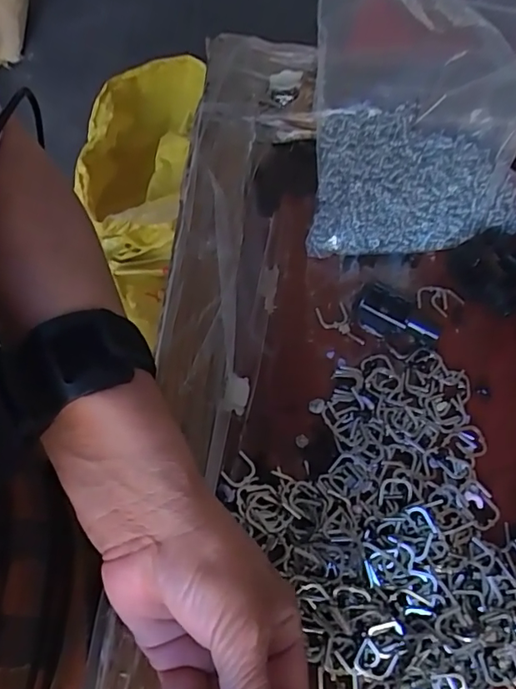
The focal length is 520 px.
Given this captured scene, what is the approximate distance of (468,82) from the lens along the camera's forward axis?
0.37 metres

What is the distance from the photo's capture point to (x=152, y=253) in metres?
1.12

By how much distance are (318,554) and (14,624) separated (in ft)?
0.53

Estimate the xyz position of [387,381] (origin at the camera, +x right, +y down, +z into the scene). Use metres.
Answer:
(0.077, 0.023, 0.315)

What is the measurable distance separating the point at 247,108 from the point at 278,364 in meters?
0.20

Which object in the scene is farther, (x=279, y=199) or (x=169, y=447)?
(x=279, y=199)

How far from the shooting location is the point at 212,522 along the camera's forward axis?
19.4 centimetres

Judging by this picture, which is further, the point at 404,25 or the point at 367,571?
the point at 404,25

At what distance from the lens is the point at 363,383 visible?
313 mm

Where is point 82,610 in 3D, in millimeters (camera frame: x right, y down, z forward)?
(-110, 166, 310)

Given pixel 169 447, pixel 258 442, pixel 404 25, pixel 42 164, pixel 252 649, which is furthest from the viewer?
pixel 404 25

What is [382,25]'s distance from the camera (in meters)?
0.40

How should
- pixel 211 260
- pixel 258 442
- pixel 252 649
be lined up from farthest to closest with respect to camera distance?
1. pixel 211 260
2. pixel 258 442
3. pixel 252 649

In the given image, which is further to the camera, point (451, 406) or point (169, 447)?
point (451, 406)

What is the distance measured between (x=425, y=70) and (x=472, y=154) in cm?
6.8

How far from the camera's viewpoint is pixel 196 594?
0.597 ft

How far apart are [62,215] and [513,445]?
0.27 metres

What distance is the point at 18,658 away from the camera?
25.4cm

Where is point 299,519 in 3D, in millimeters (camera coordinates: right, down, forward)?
(22, 93, 271)

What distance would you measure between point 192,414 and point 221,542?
0.10 metres

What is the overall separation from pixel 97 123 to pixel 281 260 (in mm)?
880

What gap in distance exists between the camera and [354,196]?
35.6 cm

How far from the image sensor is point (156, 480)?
7.74 inches
